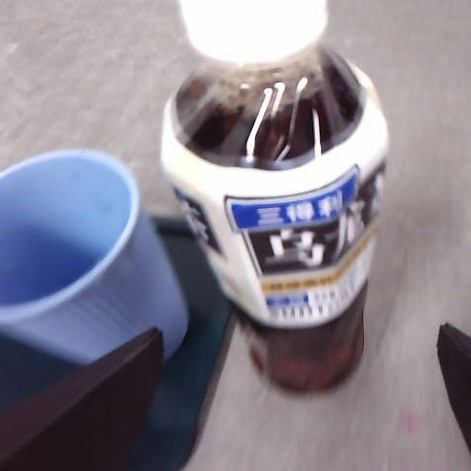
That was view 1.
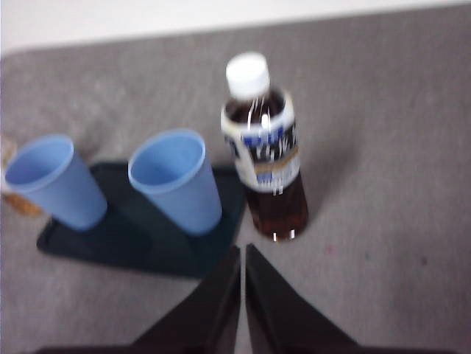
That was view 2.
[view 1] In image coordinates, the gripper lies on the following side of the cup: right.
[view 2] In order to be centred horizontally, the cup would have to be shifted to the right.
